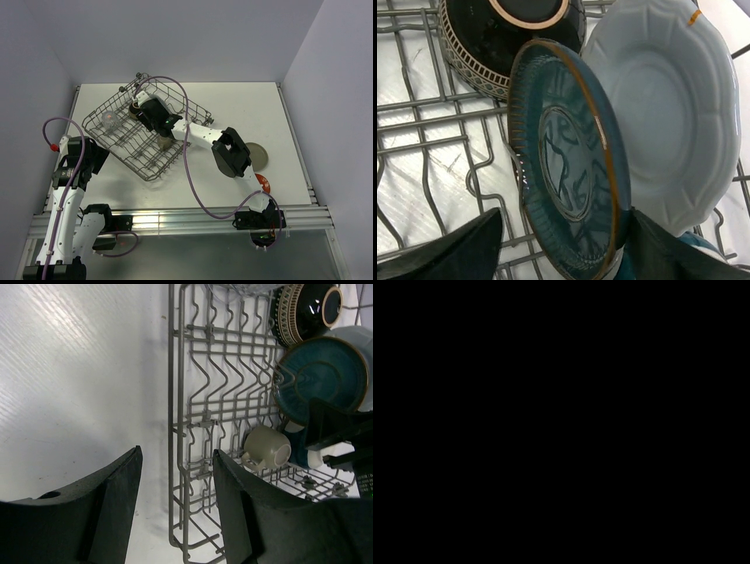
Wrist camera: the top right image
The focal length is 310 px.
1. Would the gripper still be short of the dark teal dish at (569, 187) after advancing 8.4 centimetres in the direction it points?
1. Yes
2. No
2.
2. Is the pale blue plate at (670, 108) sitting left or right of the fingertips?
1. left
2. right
2.
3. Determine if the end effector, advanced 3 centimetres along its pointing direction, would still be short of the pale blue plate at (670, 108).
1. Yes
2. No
1.
